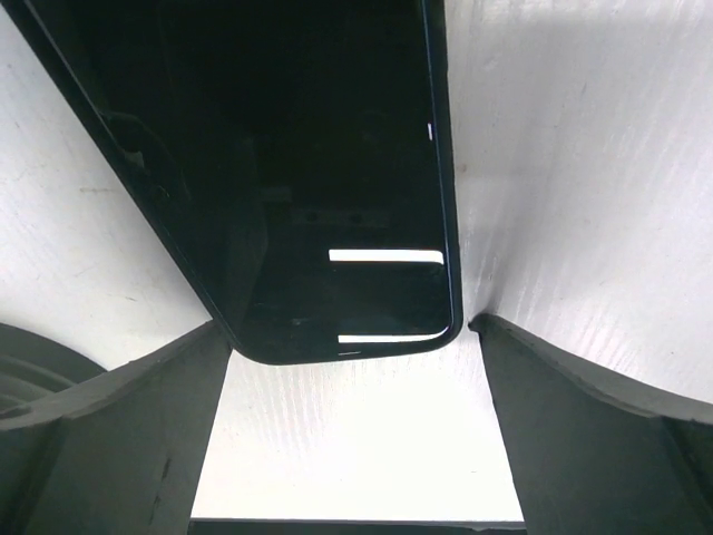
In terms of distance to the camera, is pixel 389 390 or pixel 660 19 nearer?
pixel 660 19

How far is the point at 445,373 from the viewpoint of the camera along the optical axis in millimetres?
173

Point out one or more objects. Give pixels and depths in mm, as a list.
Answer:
- phone (289,167): 104 mm

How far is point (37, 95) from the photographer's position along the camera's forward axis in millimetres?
99

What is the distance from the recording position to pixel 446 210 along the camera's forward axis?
0.371ft

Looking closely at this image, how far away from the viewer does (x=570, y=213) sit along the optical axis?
118 mm

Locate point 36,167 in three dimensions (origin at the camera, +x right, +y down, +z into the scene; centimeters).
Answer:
(-8.4, -2.8, 11.2)

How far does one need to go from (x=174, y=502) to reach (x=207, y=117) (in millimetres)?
92

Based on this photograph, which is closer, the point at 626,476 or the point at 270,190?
the point at 626,476

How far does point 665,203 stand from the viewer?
11.5 centimetres

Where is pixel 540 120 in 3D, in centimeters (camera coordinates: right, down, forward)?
(4.2, -3.5, 10.0)

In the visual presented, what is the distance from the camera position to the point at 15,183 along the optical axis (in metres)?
0.115

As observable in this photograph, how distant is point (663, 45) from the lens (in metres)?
0.089

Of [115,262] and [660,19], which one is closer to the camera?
[660,19]

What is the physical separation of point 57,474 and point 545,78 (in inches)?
4.59

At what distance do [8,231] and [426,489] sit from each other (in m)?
0.241

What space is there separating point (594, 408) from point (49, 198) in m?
0.142

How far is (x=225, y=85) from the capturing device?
9.2 cm
